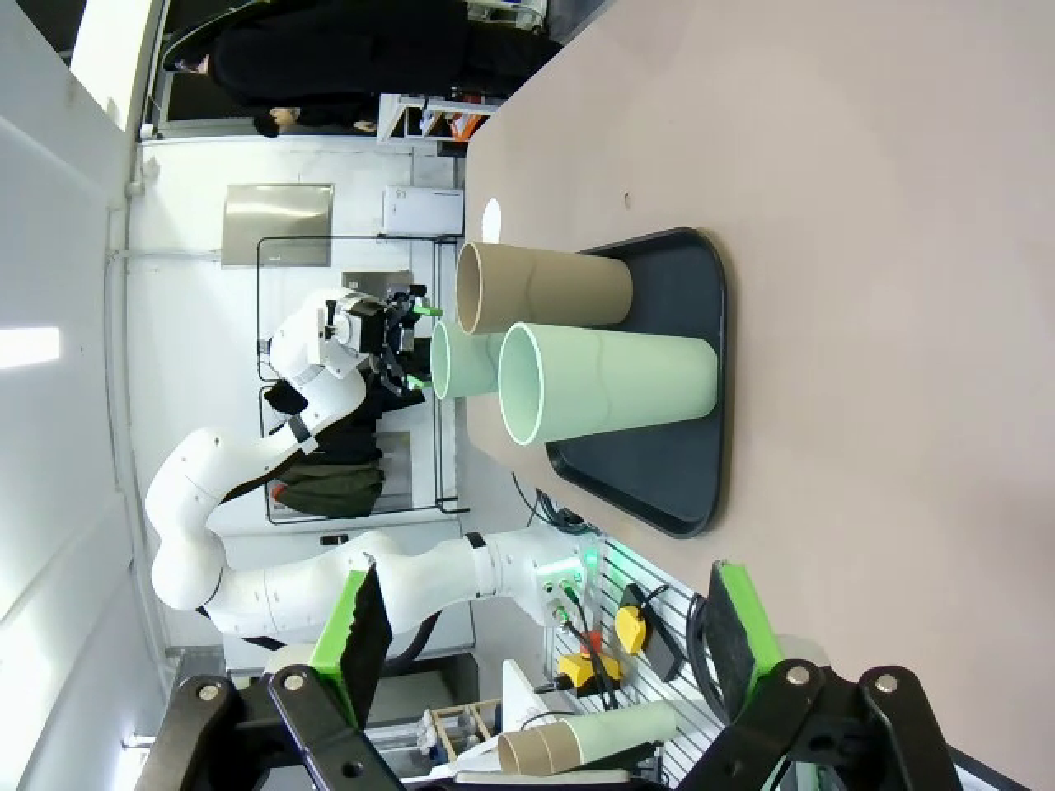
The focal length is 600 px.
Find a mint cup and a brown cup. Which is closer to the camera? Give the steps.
Mint cup: pixel (572, 383), depth ≈ 39.3 cm
Brown cup: pixel (506, 287), depth ≈ 50.8 cm
Depths: 39.3 < 50.8
Closer: mint cup
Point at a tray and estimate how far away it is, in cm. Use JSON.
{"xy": [656, 473], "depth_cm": 54.9}
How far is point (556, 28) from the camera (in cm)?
253.1
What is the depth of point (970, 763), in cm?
24.9
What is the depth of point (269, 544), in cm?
400.4
